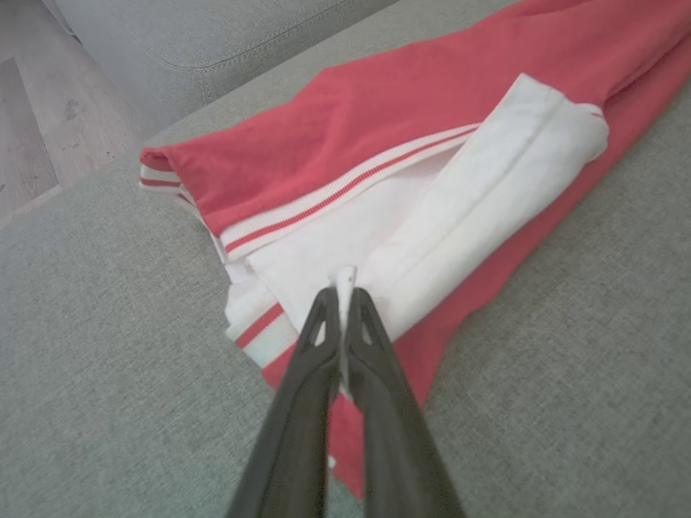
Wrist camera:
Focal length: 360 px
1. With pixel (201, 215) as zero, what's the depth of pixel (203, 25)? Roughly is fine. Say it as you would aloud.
Ten inches.
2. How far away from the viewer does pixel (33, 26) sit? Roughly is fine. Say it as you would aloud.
Sixty-eight inches.
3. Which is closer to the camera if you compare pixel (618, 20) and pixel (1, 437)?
Pixel (1, 437).
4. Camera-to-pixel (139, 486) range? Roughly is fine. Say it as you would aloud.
Five inches.
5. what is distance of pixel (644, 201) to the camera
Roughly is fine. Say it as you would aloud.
Six inches.
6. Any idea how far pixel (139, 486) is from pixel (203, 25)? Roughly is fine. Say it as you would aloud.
Nineteen inches.
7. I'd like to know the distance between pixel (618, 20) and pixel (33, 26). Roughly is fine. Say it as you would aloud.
Ninety-nine inches.
